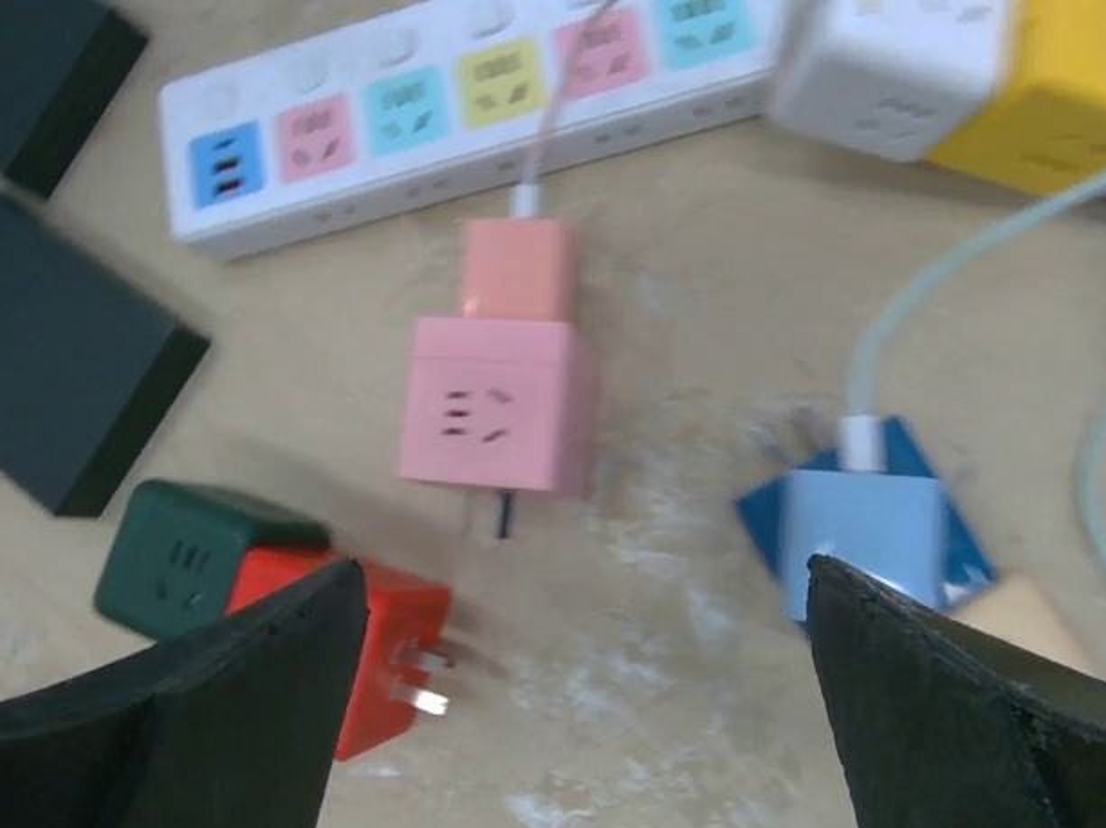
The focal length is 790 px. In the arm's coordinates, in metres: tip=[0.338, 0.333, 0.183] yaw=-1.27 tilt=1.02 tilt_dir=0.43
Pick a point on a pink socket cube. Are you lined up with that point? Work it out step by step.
Pink socket cube: at (498, 406)
Where the gripper would land if lowered straight down: (675, 589)
Gap right in the image ≈ -0.052 m
Gap up in the image ≈ 0.061 m
Image right, in the arm's axes = (cos(yaw), sin(yaw)) = (cos(-1.27), sin(-1.27)) = (0.296, -0.955)
Image up, in the arm's axes = (-sin(yaw), cos(yaw)) = (0.955, 0.296)
Move = gap right × image right + gap up × image up = -0.052 × (0.296, -0.955) + 0.061 × (0.955, 0.296) = (0.043, 0.068) m
Goal = tip + move = (0.338, 0.333) + (0.043, 0.068) = (0.381, 0.401) m
Distance to move = √(0.043² + 0.068²) = 0.080 m
Lined up (within 0.02 m)? 0.080 ≥ 0.02, so no
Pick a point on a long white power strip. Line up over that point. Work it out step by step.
Long white power strip: at (462, 91)
Where the gripper would land if lowered straight down: (675, 589)
Gap right in the image ≈ -0.078 m
Gap up in the image ≈ 0.201 m
Image right, in the arm's axes = (cos(yaw), sin(yaw)) = (cos(-1.27), sin(-1.27)) = (0.296, -0.955)
Image up, in the arm's axes = (-sin(yaw), cos(yaw)) = (0.955, 0.296)
Move = gap right × image right + gap up × image up = -0.078 × (0.296, -0.955) + 0.201 × (0.955, 0.296) = (0.169, 0.134) m
Goal = tip + move = (0.338, 0.333) + (0.169, 0.134) = (0.507, 0.467) m
Distance to move = √(0.169² + 0.134²) = 0.216 m
Lined up to begin with (within 0.02 m)? 0.216 ≥ 0.02, so no
